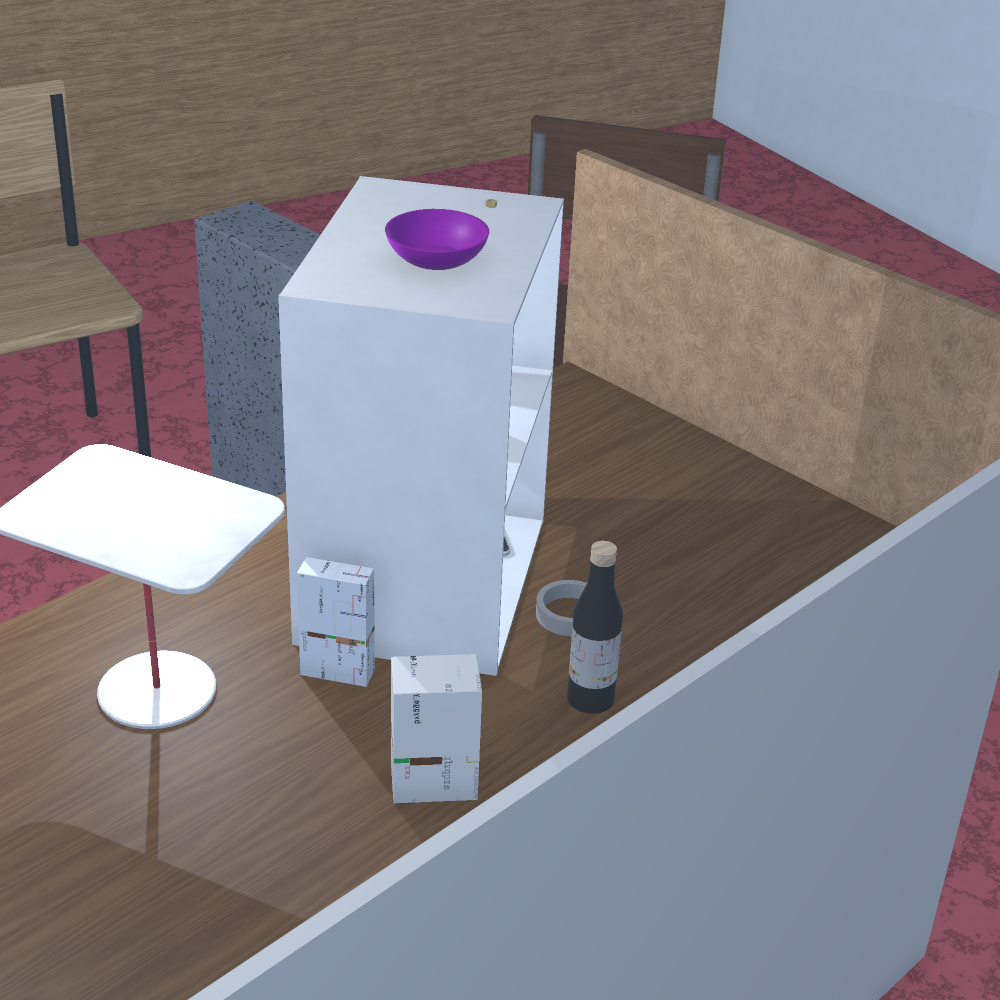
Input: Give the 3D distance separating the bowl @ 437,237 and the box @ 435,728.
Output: approx. 59 cm
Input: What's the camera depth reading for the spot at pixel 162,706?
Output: approx. 203 cm
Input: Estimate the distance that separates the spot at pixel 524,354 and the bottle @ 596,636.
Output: approx. 46 cm
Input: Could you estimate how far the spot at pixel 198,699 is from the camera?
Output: approx. 205 cm
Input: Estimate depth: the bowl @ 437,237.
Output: approx. 200 cm
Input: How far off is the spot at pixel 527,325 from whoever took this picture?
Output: approx. 224 cm
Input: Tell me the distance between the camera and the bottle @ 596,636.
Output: approx. 200 cm
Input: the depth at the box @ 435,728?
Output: approx. 186 cm
